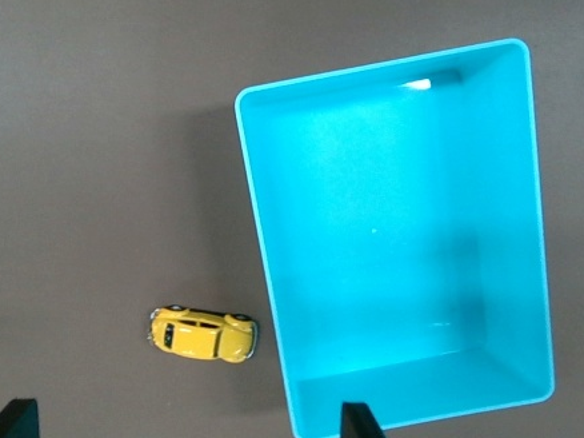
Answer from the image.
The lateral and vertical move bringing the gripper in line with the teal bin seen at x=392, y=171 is eighteen centimetres to the right and seven centimetres up.
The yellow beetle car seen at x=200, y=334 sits thirty-six centimetres from the gripper's fingertips.
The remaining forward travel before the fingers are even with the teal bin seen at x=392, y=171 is thirty-six centimetres.
